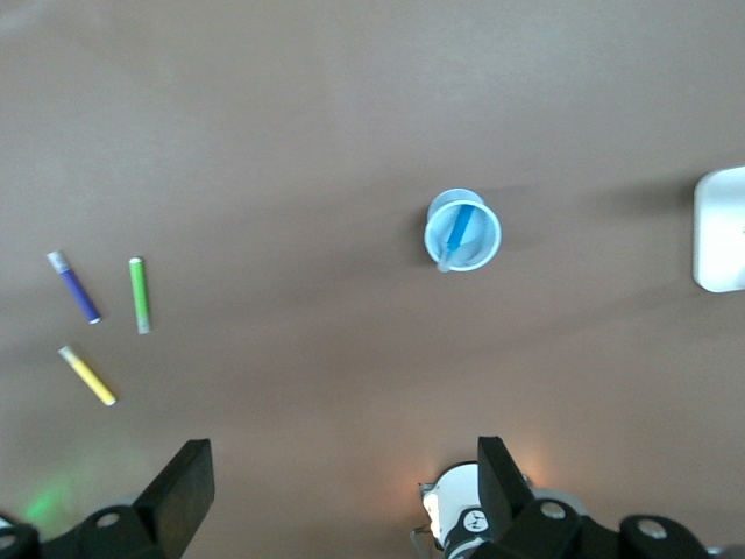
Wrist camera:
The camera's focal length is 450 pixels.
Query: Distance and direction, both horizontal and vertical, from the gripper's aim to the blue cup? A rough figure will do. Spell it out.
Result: right sixteen centimetres, up six centimetres
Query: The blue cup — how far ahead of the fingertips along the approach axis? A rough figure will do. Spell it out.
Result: forty centimetres
